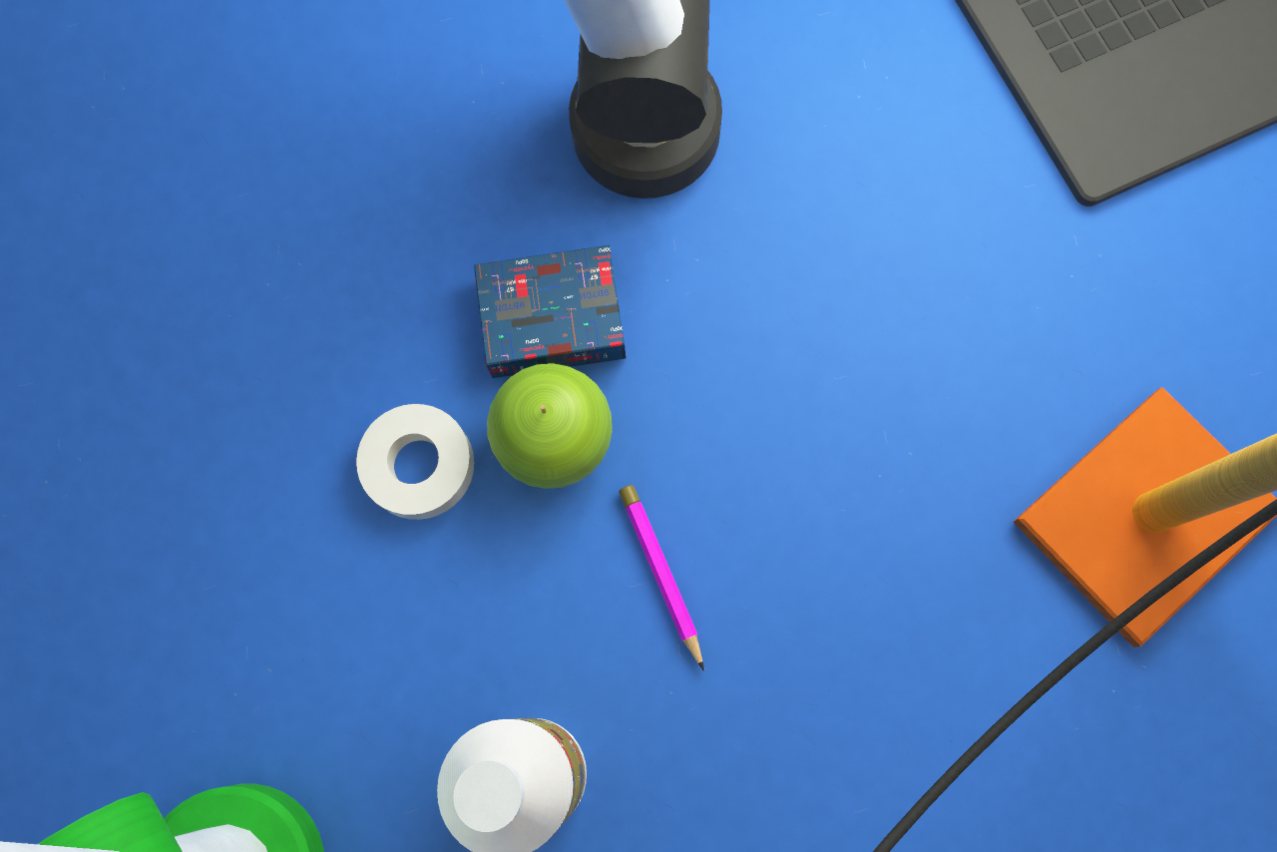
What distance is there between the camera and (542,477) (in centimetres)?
67.0

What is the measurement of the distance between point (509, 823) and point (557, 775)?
0.117ft

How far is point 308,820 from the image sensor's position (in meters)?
0.663

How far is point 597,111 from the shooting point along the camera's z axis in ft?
2.198

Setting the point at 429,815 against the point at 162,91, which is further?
the point at 162,91

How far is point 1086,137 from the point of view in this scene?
2.482 ft

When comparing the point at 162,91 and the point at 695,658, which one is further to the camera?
the point at 162,91

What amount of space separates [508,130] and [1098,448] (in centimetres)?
43.6

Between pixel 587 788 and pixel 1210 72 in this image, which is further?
pixel 1210 72

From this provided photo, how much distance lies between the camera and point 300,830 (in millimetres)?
642

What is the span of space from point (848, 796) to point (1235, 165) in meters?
0.486

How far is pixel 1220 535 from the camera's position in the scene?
68.8cm

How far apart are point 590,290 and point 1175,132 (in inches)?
15.83

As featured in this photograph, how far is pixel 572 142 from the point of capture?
0.776m

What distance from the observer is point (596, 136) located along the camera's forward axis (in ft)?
2.423

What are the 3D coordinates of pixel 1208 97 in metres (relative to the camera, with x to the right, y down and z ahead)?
(0.379, -0.219, 0.762)

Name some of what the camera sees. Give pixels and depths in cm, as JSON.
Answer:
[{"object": "bottle", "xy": [511, 784], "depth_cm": 50.6}, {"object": "pencil", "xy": [660, 571], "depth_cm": 69.5}]

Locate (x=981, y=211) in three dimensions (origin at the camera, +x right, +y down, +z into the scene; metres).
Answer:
(0.227, -0.142, 0.758)
